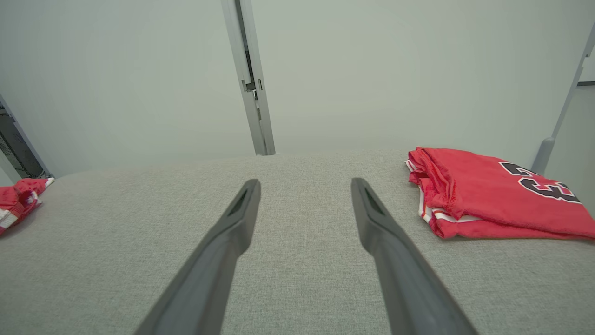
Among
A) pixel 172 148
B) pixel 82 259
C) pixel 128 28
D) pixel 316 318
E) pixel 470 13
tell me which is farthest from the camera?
pixel 172 148

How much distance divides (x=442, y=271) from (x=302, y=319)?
0.485 ft

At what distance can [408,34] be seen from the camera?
0.64 metres

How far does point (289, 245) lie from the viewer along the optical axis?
0.27 metres

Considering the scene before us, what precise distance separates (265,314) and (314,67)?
0.66 metres

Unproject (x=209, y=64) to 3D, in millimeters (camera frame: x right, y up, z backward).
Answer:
(-274, 322, -719)

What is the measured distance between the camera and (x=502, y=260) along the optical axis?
9.11 inches

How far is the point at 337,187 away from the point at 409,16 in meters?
0.57

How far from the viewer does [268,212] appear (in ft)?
1.07

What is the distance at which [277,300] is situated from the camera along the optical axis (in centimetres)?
22.1

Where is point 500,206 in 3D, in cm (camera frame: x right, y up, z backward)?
(24.8, -4.9, -27.2)

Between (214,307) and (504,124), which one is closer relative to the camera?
(214,307)

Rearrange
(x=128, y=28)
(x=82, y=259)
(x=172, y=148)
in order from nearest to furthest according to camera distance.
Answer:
(x=82, y=259)
(x=128, y=28)
(x=172, y=148)

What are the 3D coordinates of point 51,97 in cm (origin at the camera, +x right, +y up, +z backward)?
(-91.6, 25.6, -81.2)

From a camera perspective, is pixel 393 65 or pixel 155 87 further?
pixel 155 87

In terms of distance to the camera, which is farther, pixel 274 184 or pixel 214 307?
pixel 274 184

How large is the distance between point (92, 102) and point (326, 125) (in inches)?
33.46

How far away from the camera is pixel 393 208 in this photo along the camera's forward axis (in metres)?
0.31

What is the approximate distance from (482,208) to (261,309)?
0.27m

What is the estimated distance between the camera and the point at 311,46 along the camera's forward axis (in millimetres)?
672

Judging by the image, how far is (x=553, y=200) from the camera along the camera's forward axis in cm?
27.6

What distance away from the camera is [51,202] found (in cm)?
43.3

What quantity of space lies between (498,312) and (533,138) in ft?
2.84
